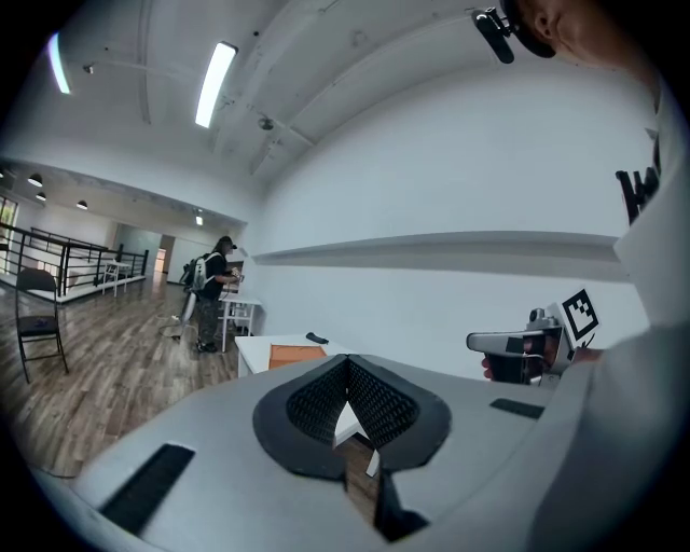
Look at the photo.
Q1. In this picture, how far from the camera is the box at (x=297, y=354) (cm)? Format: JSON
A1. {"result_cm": 65.6}

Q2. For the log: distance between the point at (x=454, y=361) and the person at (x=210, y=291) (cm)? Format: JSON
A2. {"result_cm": 246.9}

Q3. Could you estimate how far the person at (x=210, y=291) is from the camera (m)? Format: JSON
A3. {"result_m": 1.678}

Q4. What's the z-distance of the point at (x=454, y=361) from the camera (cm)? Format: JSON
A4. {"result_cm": 70.5}

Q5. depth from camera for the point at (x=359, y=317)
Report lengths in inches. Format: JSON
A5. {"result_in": 45.9}

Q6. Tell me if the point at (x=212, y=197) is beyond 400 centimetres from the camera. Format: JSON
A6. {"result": false}

